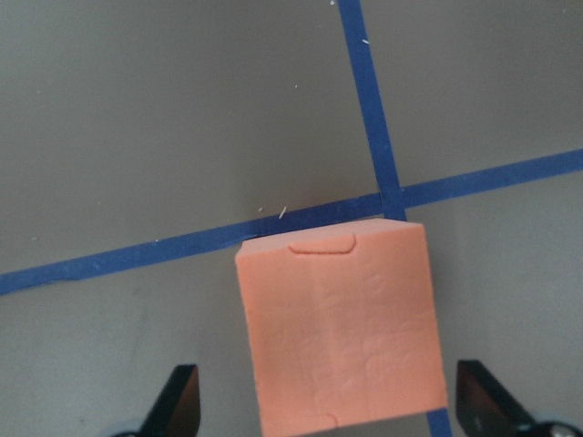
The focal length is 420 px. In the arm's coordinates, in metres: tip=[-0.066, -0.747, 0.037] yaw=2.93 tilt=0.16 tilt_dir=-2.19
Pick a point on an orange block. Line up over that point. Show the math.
Orange block: pixel (337, 328)
Going straight down, the gripper lands at: (324, 372)
Gap right in the image ≈ 0.001 m
Gap up in the image ≈ 0.023 m
Image right, in the arm's axes = (cos(yaw), sin(yaw)) = (cos(2.93), sin(2.93)) = (-0.978, 0.210)
Image up, in the arm's axes = (-sin(yaw), cos(yaw)) = (-0.210, -0.978)
Move = gap right × image right + gap up × image up = 0.001 × (-0.978, 0.210) + 0.023 × (-0.210, -0.978) = (-0.006, -0.022) m
Goal = tip + move = (-0.066, -0.747) + (-0.006, -0.022) = (-0.072, -0.769) m
Distance to move = √((-0.006)² + (-0.022)²) = 0.023 m
Already lined up (within 0.02 m)? 0.023 ≥ 0.02, so no
